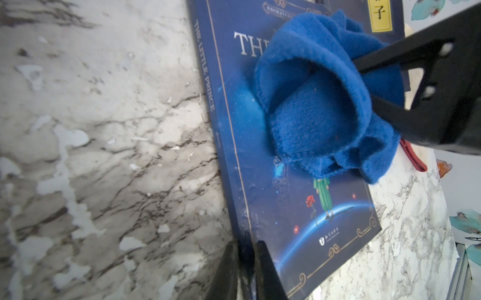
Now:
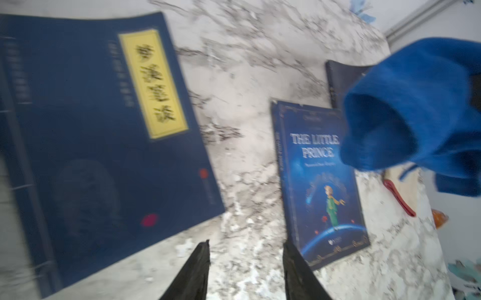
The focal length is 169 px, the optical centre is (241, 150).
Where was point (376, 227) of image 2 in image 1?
[385, 194]
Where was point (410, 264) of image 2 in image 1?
[421, 231]
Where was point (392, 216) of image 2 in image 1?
[401, 175]
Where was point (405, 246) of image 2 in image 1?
[415, 210]
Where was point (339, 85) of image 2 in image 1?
out of view
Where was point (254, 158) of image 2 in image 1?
[136, 86]
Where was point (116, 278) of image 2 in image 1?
out of view
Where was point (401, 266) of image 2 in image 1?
[413, 237]
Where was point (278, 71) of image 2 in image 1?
out of view
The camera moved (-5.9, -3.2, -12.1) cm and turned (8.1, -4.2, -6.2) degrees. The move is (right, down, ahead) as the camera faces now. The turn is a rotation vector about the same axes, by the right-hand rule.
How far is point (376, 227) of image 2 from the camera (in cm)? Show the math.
Match in image 1: (385, 194)
Lens distortion: small, but non-square pixels can throw off triangulation
Depth ≈ 31.7 cm
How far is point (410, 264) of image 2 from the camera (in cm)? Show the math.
Match in image 1: (421, 231)
Lens distortion: small, but non-square pixels can throw off triangulation
Depth ≈ 35.1 cm
